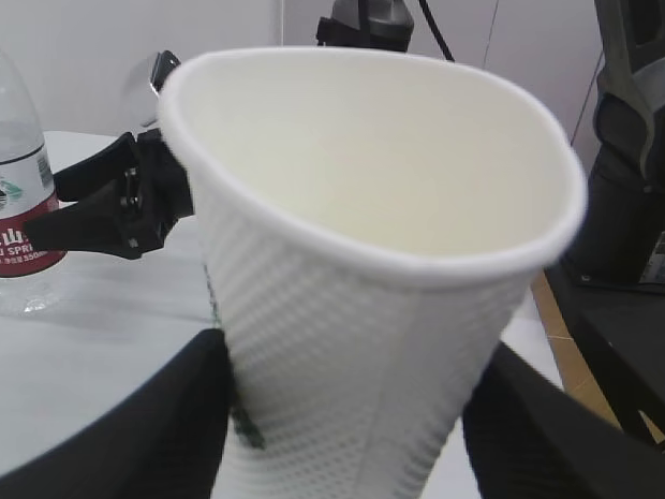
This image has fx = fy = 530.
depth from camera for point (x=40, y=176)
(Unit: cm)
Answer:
About 37.0 cm from the camera.
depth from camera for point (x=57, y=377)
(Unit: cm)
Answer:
About 36.7 cm from the camera.
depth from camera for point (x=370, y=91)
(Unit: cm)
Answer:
About 11.9 cm from the camera.
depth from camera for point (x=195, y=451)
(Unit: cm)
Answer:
About 9.7 cm from the camera.
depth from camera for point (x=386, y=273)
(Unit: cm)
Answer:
About 6.6 cm from the camera.
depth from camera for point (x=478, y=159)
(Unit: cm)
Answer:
About 11.3 cm from the camera.
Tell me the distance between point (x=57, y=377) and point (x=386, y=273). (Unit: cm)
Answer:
Around 36.8 cm.
